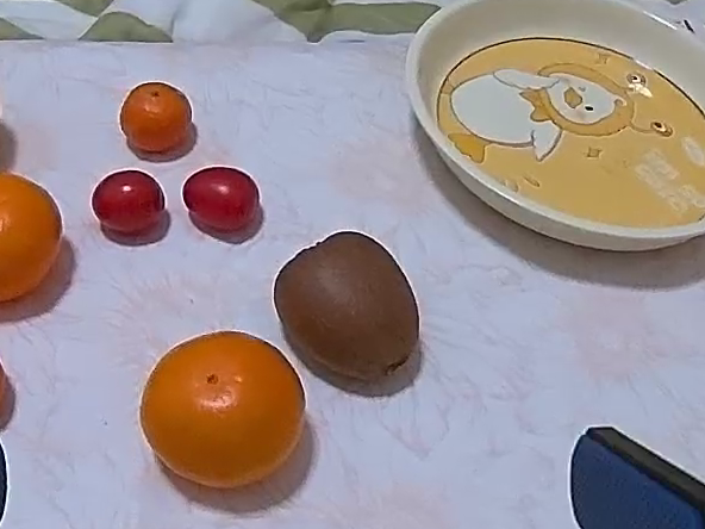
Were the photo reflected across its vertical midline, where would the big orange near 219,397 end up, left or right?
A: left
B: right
B
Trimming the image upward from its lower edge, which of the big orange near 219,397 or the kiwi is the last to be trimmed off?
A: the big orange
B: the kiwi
B
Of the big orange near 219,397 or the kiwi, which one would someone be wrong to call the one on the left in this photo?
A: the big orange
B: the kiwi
B
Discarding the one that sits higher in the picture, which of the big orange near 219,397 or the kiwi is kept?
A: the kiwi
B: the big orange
B
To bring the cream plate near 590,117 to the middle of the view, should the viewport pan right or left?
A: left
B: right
B
